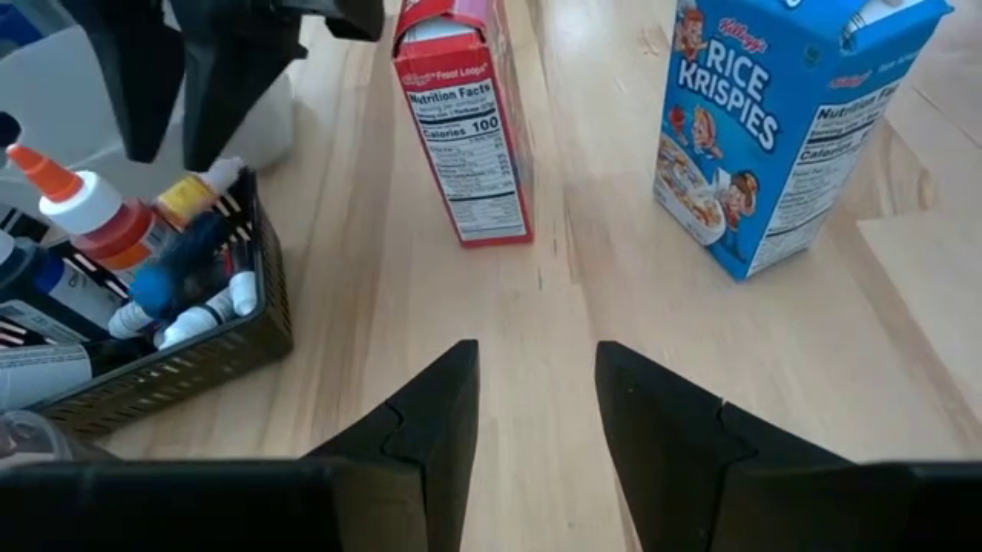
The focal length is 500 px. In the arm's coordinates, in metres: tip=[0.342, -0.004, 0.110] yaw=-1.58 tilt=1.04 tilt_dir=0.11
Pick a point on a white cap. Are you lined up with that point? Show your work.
White cap: pixel (94, 206)
Spot straight below the gripper: (579, 507)
Offset right in the picture ≈ -0.196 m
Offset up in the picture ≈ 0.110 m
Picture right, in the arm's axes = (cos(yaw), sin(yaw)) = (cos(-1.58), sin(-1.58)) = (-0.009, -1.000)
Picture up, in the arm's axes = (-sin(yaw), cos(yaw)) = (1.000, -0.009)
Move = offset right · picture right + offset up · picture up = -0.196 · (-0.009, -1.000) + 0.110 · (1.000, -0.009) = (0.112, 0.195) m
New position = tip + move = (0.342, -0.004) + (0.112, 0.195) = (0.454, 0.191) m
Length of the move = √(0.112² + 0.195²) = 0.225 m
Lined up (within 0.02 m)? 0.225 ≥ 0.02, so no
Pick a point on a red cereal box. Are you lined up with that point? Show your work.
Red cereal box: pixel (451, 55)
Spot straight below the gripper: (579, 507)
Offset right in the picture ≈ -0.024 m
Offset up in the picture ≈ 0.128 m
Picture right, in the arm's axes = (cos(yaw), sin(yaw)) = (cos(-1.58), sin(-1.58)) = (-0.009, -1.000)
Picture up, in the arm's axes = (-sin(yaw), cos(yaw)) = (1.000, -0.009)
Move = offset right · picture right + offset up · picture up = -0.024 · (-0.009, -1.000) + 0.128 · (1.000, -0.009) = (0.128, 0.023) m
New position = tip + move = (0.342, -0.004) + (0.128, 0.023) = (0.470, 0.019) m
Length of the move = √(0.128² + 0.023²) = 0.130 m
Lined up (within 0.02 m)? 0.130 ≥ 0.02, so no
